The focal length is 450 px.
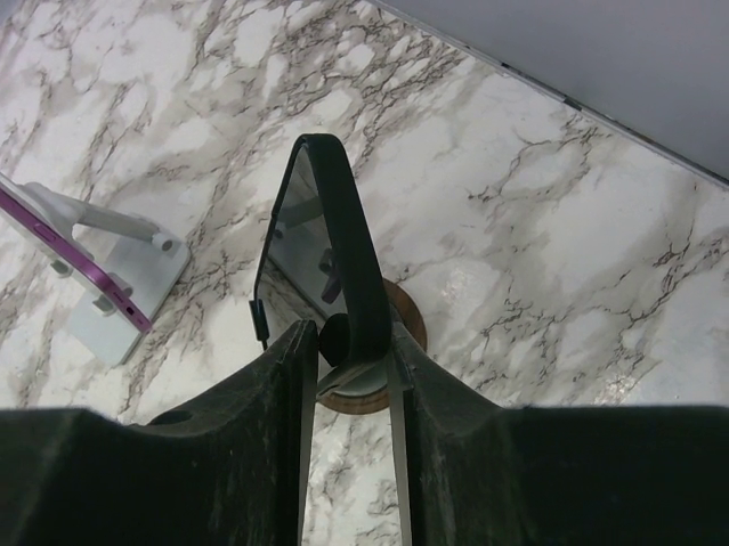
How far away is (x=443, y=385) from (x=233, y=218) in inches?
11.42

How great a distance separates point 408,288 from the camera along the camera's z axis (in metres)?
0.303

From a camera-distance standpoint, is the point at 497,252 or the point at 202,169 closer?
the point at 497,252

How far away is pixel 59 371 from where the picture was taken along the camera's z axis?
35.9 cm

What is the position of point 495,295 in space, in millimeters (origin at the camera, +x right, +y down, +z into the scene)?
(85, 15, 288)

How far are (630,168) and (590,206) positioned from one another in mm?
35

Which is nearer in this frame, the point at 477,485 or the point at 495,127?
the point at 477,485

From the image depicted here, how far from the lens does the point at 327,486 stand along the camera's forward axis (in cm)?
29.0

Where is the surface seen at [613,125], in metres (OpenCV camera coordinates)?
(0.164, -0.097, 0.292)

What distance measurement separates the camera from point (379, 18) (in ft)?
1.151

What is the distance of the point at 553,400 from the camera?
26.8cm

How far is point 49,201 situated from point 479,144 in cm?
27.2

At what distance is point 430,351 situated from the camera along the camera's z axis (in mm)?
291

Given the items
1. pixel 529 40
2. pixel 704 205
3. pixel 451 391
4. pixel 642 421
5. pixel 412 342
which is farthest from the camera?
pixel 529 40

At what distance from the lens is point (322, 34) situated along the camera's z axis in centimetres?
36.1

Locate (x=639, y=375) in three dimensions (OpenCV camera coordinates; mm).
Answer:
(162, 60, 259)

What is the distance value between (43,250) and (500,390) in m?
0.305

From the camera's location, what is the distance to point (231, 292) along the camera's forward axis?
33.5 cm

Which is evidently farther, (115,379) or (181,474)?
(115,379)

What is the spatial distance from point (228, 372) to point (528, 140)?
0.266m

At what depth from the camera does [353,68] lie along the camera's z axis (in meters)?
0.347

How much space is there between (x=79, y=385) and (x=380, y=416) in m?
0.245

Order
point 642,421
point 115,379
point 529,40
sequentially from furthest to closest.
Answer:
1. point 115,379
2. point 529,40
3. point 642,421
